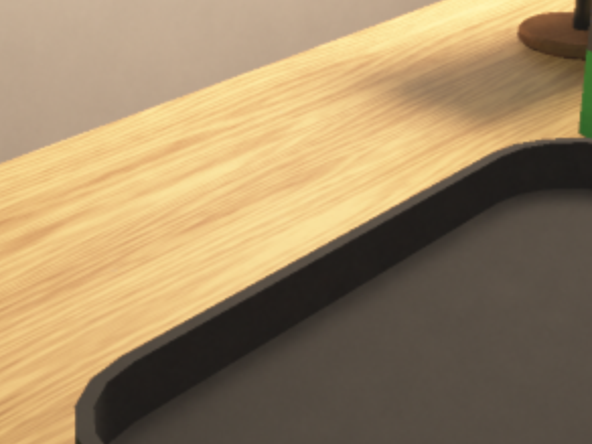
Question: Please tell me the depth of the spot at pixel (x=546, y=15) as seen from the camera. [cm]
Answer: 81.6 cm from the camera.

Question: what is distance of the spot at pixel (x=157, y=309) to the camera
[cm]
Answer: That's 50.3 cm.

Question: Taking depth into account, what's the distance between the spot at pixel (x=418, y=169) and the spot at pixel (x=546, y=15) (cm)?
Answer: Somewhere around 22.6 cm.

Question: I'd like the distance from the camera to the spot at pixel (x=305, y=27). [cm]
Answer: Estimated at 129.3 cm.

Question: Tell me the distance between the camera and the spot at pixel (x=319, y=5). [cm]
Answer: It's about 130.1 cm away.

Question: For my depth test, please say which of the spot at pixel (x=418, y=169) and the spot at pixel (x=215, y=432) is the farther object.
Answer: The spot at pixel (x=418, y=169) is deeper.

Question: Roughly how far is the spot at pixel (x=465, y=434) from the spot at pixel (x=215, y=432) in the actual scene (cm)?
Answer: Roughly 7.0 cm in a straight line.

